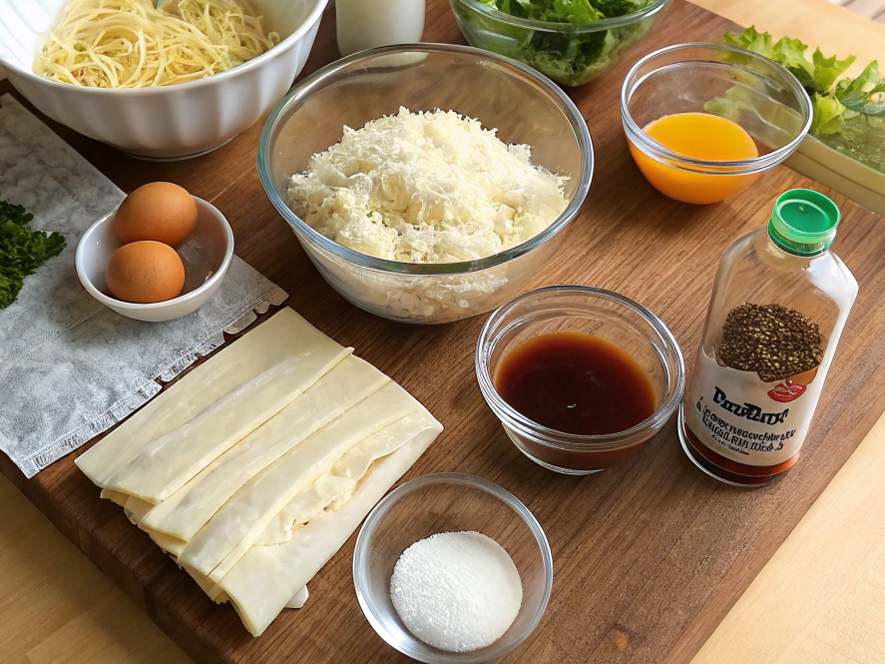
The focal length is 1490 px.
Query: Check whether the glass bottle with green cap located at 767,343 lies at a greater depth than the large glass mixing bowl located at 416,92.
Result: nope
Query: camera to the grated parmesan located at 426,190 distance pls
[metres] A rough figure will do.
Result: around 0.91 metres
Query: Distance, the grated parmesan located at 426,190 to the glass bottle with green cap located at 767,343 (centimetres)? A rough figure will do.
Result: around 23 centimetres
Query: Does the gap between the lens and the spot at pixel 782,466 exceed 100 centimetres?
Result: nope
